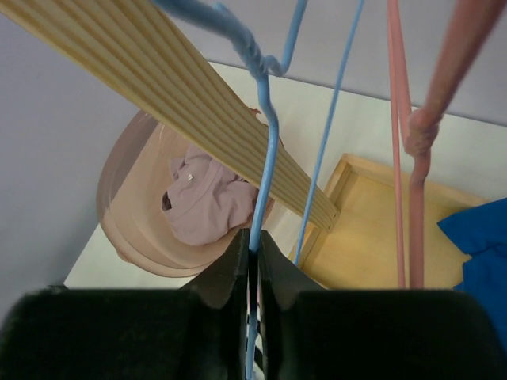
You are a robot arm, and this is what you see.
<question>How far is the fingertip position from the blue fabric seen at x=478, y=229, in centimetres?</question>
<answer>43.3</answer>
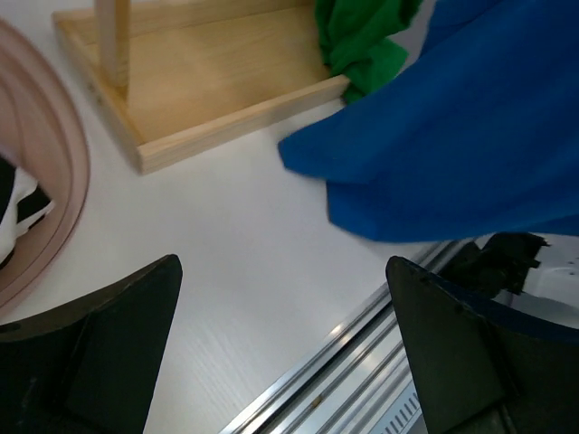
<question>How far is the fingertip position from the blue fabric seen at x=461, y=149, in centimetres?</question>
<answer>35.2</answer>
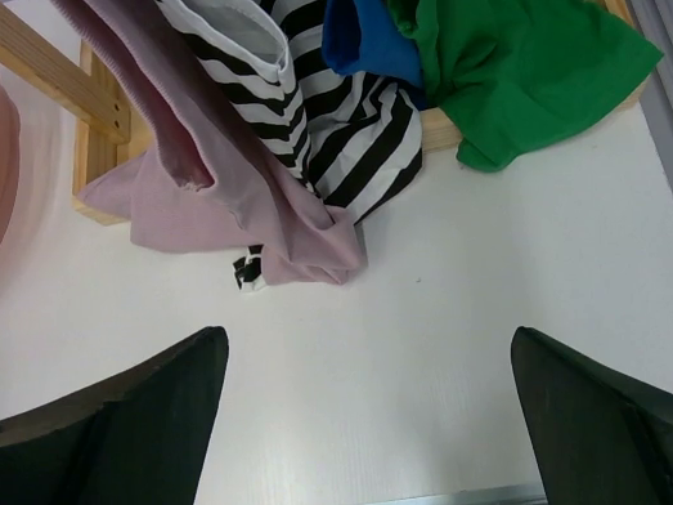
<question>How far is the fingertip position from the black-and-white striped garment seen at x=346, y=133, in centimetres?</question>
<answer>35.1</answer>
